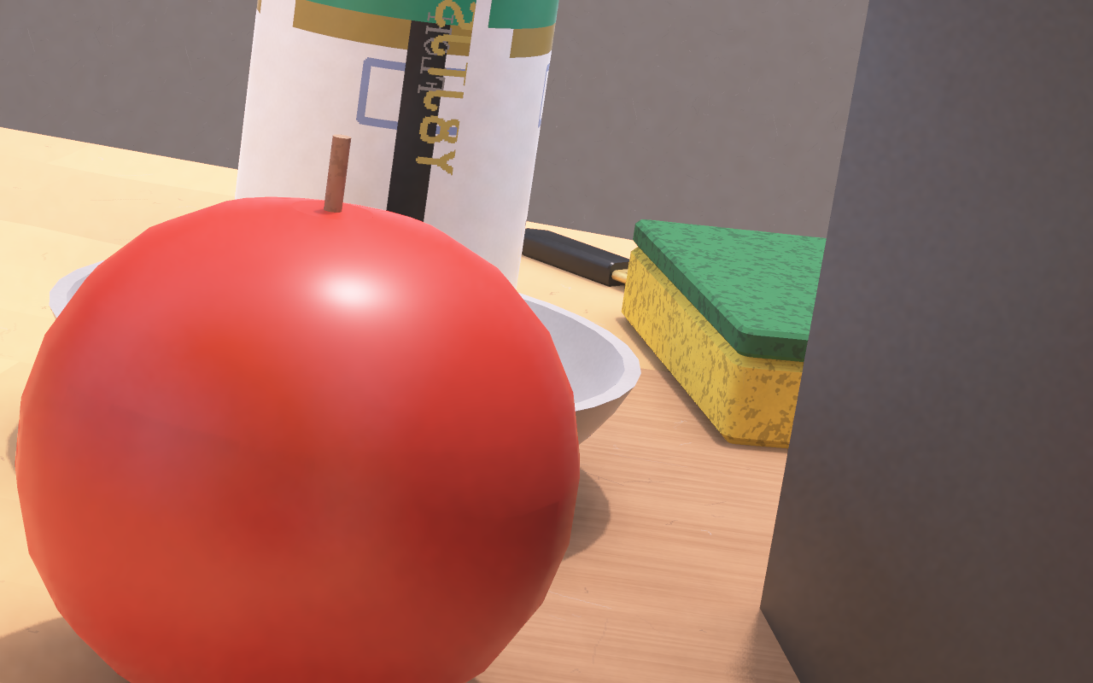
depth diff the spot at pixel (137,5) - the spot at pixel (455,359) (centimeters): 241
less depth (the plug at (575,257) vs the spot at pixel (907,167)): spot at pixel (907,167)
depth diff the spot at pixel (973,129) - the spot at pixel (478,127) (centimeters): -21
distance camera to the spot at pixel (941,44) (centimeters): 34
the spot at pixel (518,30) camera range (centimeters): 53
